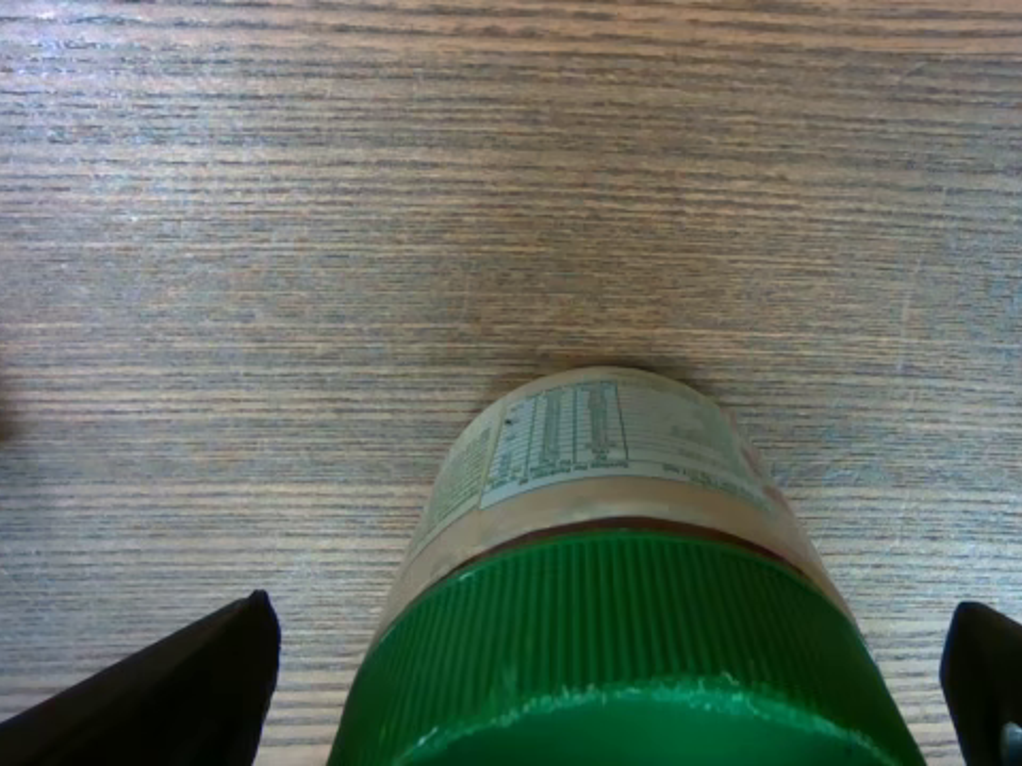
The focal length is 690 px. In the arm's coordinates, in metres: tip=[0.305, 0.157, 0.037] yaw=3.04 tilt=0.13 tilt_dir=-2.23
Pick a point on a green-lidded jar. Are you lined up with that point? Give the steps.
Green-lidded jar: at (620, 628)
Spot straight below the gripper: (594, 476)
Error right in the image ≈ 0.000 m
Error up in the image ≈ 0.020 m, after correcting for the viewing angle (in raw pixels, the point is below the landing spot)
Image right, in the arm's axes = (cos(yaw), sin(yaw)) = (cos(3.04), sin(3.04)) = (-0.995, 0.101)
Image up, in the arm's axes = (-sin(yaw), cos(yaw)) = (-0.101, -0.995)
Move = error right × image right + error up × image up = 0.000 × (-0.995, 0.101) + 0.020 × (-0.101, -0.995) = (-0.002, -0.020) m
Target = tip + move = (0.305, 0.157) + (-0.002, -0.020) = (0.303, 0.137) m
Length of the move = √((-0.002)² + (-0.020)²) = 0.02010 m
Lined up (within 0.02 m)? 0.02010 ≥ 0.02, so no
